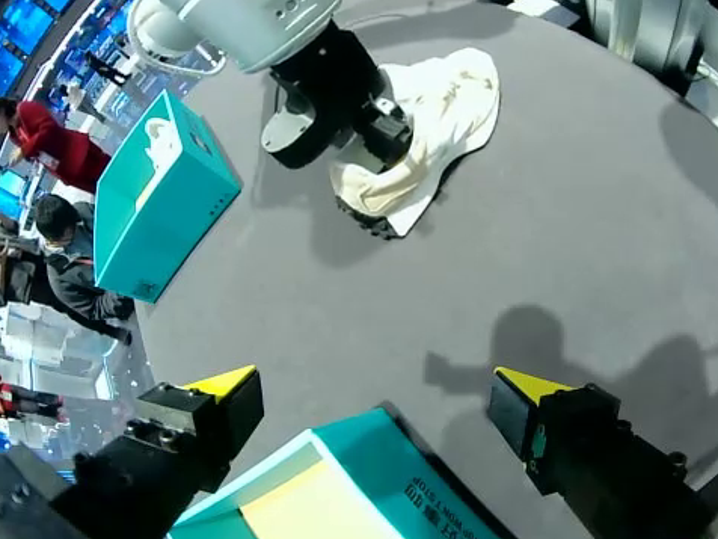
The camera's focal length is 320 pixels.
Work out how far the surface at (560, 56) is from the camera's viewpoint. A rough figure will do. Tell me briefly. That's 339 millimeters.
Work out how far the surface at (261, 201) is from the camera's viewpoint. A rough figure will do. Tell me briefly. That's 481 millimeters.
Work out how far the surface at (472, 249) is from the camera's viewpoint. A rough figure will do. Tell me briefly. That's 328 millimeters.
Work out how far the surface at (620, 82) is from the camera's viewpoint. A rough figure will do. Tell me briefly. That's 288 millimeters.
